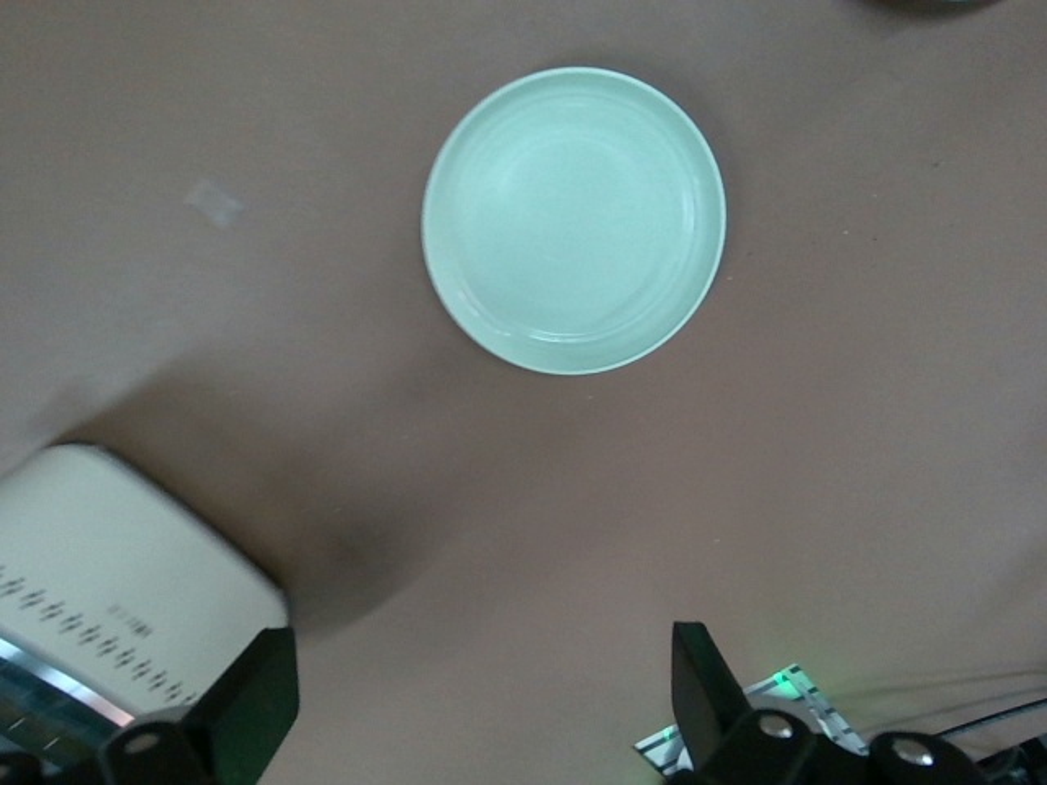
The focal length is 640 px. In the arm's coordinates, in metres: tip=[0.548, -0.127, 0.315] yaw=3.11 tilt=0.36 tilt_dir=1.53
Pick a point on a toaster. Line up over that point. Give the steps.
Toaster: at (118, 589)
Going straight down, the gripper lands at: (513, 291)
Error right in the picture ≈ -0.274 m
Error up in the picture ≈ -0.175 m
Picture right, in the arm's axes = (cos(yaw), sin(yaw)) = (cos(3.11), sin(3.11)) = (-1.000, 0.032)
Picture up, in the arm's axes = (-sin(yaw), cos(yaw)) = (-0.032, -1.000)
Move = error right × picture right + error up × picture up = -0.274 × (-1.000, 0.032) + (-0.175) × (-0.032, -1.000) = (0.280, 0.166) m
Goal = tip + move = (0.548, -0.127) + (0.280, 0.166) = (0.828, 0.039) m
Length of the move = √(0.280² + 0.166²) = 0.326 m
Lined up before moving (within 0.02 m)? 0.326 ≥ 0.02, so no
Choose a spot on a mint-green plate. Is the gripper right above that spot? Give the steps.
Mint-green plate: at (571, 221)
Going straight down, the gripper lands at: (513, 291)
Error right in the picture ≈ 0.042 m
Error up in the picture ≈ 0.047 m
Picture right, in the arm's axes = (cos(yaw), sin(yaw)) = (cos(3.11), sin(3.11)) = (-1.000, 0.032)
Picture up, in the arm's axes = (-sin(yaw), cos(yaw)) = (-0.032, -1.000)
Move = error right × picture right + error up × picture up = 0.042 × (-1.000, 0.032) + 0.047 × (-0.032, -1.000) = (-0.044, -0.046) m
Goal = tip + move = (0.548, -0.127) + (-0.044, -0.046) = (0.504, -0.173) m
Length of the move = √((-0.044)² + (-0.046)²) = 0.064 m
Lined up (within 0.02 m)? 0.064 ≥ 0.02, so no
